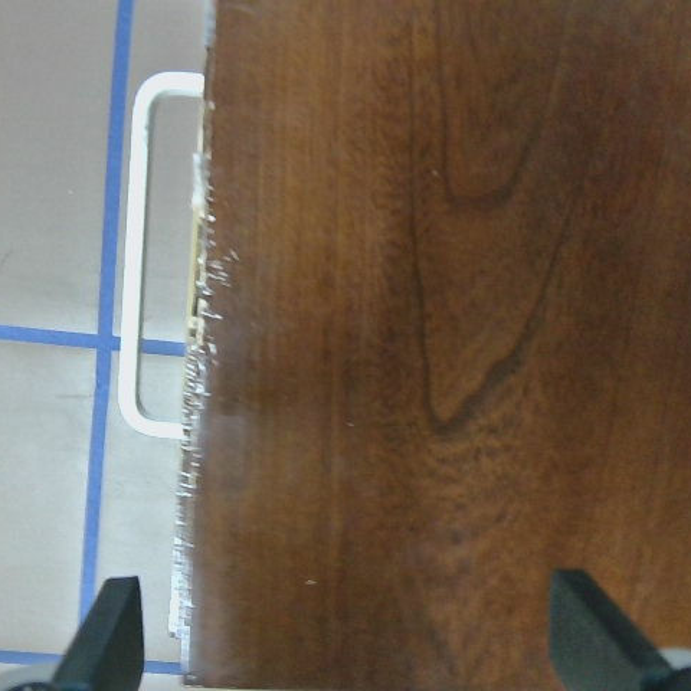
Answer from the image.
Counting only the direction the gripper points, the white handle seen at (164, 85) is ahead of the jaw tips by 0.31 m.
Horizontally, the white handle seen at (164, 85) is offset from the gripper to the left.
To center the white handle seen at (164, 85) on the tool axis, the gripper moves 0.10 m left and 0.20 m up.
